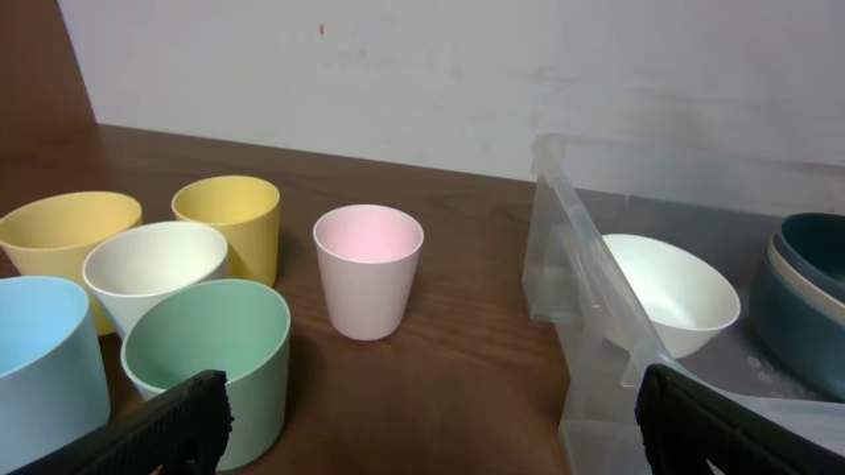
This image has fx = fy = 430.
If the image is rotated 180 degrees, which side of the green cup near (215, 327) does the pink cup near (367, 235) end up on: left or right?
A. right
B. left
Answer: B. left
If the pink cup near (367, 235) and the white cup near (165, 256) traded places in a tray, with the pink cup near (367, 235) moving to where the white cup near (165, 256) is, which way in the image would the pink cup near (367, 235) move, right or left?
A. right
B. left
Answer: B. left
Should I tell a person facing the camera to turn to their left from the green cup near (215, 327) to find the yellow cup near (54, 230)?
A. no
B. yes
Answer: A. no
